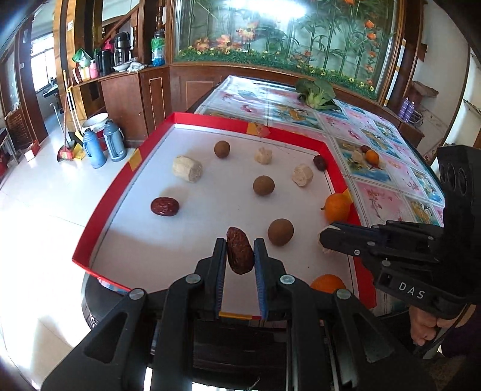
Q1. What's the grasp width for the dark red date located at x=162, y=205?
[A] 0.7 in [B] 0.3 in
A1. [A]

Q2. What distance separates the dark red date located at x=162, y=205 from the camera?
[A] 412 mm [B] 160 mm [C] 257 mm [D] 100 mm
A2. [B]

